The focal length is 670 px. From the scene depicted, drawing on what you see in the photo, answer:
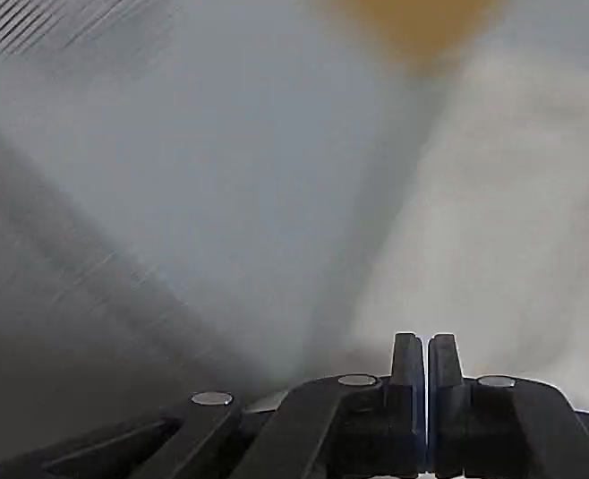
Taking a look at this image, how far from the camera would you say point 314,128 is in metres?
0.228

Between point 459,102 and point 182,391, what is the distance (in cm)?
14.5

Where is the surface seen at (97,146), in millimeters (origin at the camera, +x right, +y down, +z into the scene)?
(-65, -29, 208)

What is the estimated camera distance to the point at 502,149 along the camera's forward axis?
246mm

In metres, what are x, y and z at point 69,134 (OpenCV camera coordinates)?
(-0.074, -0.032, 0.207)

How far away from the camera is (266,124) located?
0.224 metres

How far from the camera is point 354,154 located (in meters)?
0.230

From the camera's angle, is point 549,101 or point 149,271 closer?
point 149,271

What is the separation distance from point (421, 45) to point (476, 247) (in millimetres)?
80

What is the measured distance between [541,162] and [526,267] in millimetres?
44

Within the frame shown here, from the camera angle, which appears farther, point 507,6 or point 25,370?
point 507,6

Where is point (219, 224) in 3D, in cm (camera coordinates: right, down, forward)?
(-2.4, -0.5, 21.4)

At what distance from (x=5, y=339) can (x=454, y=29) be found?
7.82 inches

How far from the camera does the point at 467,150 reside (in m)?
0.242

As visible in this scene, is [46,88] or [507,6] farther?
[507,6]

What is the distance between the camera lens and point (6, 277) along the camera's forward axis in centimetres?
19.4

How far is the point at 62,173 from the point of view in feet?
0.670

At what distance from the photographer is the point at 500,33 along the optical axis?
0.838 ft

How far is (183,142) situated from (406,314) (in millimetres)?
94

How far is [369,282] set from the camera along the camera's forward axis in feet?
0.732
